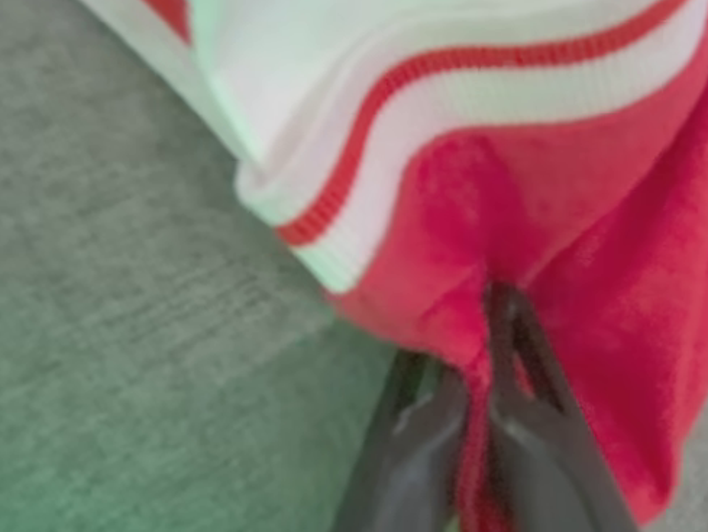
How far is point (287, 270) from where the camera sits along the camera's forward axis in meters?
0.105

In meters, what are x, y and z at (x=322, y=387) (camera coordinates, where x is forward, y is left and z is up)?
(0.108, 0.004, -0.017)

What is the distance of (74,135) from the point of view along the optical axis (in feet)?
0.319

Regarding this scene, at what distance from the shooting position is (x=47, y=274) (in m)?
0.097

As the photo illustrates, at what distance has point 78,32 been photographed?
97 mm

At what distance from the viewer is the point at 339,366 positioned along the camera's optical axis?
0.356ft

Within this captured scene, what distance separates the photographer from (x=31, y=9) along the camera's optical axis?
9.5 cm

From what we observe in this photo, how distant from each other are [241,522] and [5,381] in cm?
3.5

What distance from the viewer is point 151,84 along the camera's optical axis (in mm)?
99

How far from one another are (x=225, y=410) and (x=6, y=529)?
0.092 ft

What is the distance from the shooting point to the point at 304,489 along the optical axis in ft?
0.355

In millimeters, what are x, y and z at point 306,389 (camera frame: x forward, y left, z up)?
(107, 6, -17)

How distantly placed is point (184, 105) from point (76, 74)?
14 mm

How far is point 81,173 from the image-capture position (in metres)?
0.098

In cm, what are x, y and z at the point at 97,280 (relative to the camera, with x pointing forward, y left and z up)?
(9.9, 3.2, -0.2)

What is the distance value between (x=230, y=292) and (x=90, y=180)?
23 millimetres
